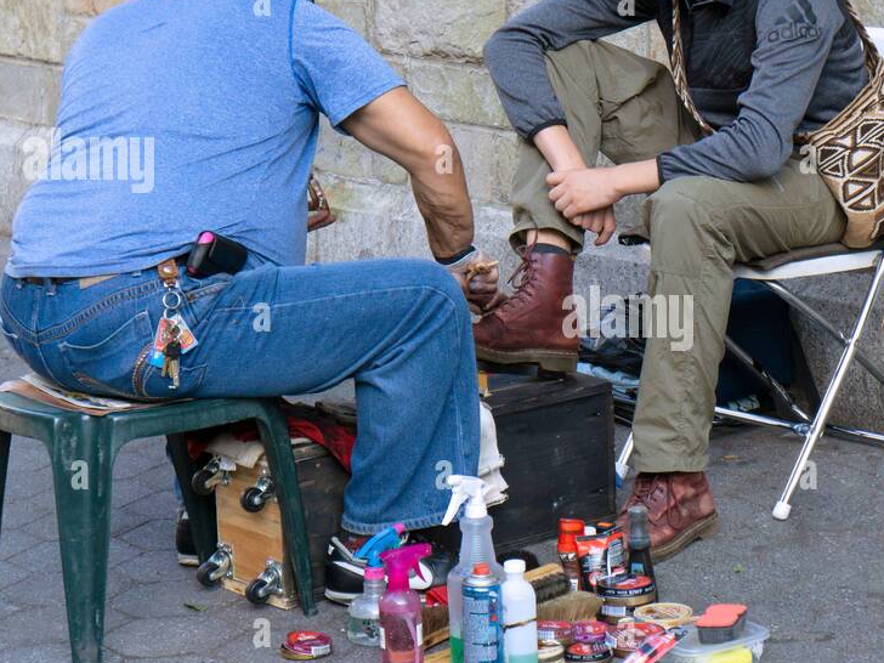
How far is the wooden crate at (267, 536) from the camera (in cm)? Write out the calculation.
Edge pixels: (291, 440), (291, 609)
True size ≈ 37.2 cm
Apparent size = 609 − 440 = 169 px
Focal length ≈ 1980 px
Distance from the camera = focal length × true size / apparent size = 1980 × 37.2 / 169 = 435.8 cm
